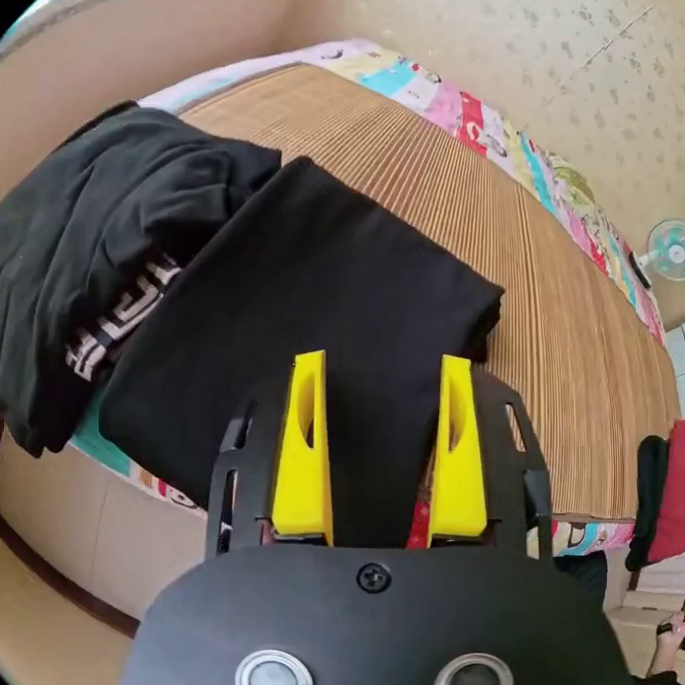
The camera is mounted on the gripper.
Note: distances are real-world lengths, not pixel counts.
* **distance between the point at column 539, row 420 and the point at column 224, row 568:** 0.412 m.
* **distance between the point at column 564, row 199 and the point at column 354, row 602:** 1.320 m.
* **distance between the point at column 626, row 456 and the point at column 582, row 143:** 1.406 m.
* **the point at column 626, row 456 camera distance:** 0.381 m.
